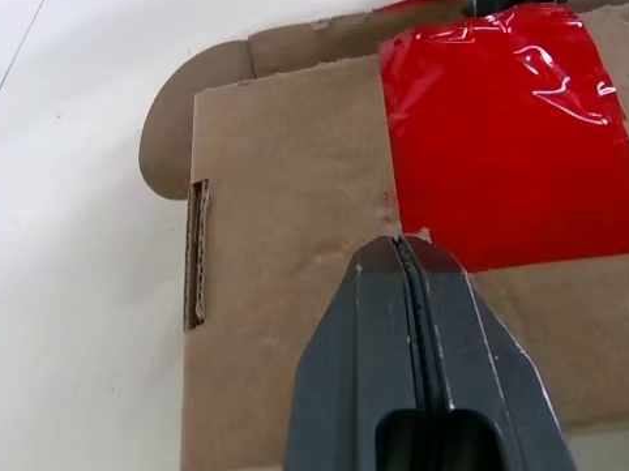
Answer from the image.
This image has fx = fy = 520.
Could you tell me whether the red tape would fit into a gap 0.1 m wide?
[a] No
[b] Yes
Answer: b
